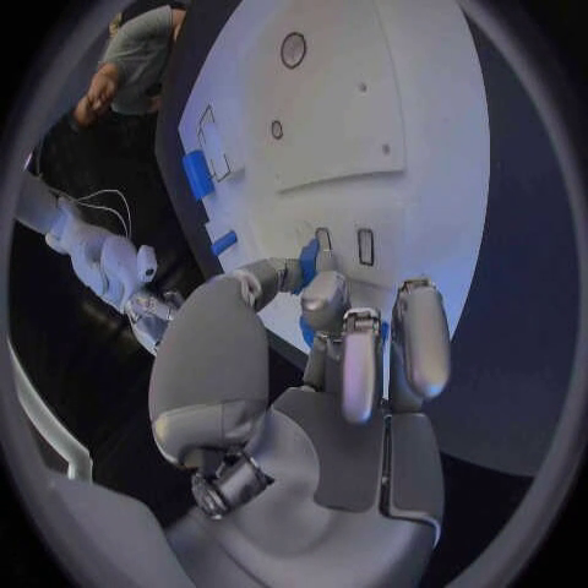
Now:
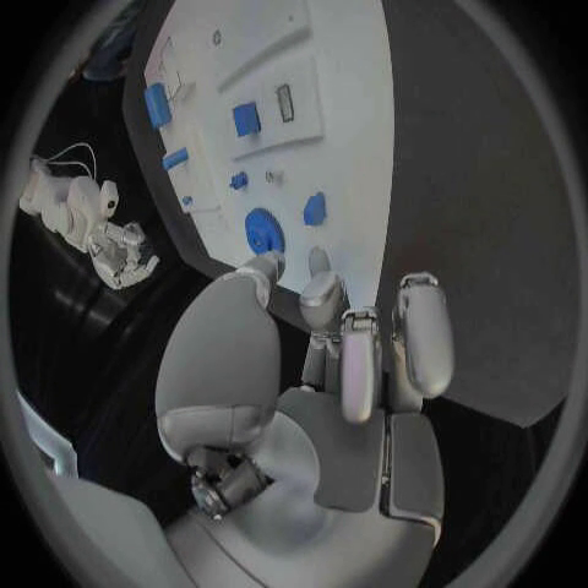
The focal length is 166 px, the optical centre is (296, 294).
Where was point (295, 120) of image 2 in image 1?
[374, 266]
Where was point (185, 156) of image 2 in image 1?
[234, 239]
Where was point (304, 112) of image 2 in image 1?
[385, 262]
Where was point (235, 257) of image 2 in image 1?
[283, 333]
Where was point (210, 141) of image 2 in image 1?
[265, 238]
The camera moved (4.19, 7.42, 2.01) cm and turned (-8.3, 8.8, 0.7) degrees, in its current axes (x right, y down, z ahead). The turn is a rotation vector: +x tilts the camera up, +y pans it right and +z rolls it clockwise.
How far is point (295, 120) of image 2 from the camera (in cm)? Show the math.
Same point in image 1: (374, 266)
Lens distortion: small
Corrected for the turn = (374, 266) rotated by (8.3, -8.8, -0.7) degrees = (346, 242)
Parallax in y = 242 - 120 = 122 px
Pixels from centre = 242 - 294 = -52 px
Depth = (focal length · move down - pixels from centre · move ahead) / parallax = (166 · 7.42 - (-52) · 2.01) / 122 = (1231.72 - (-104.52)) / 122 = 1336.24 / 122 = 11.0 cm
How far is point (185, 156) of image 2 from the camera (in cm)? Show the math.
Same point in image 1: (234, 239)
Lens distortion: too large to triangulate
Depth by eye ≈ 18.1 cm
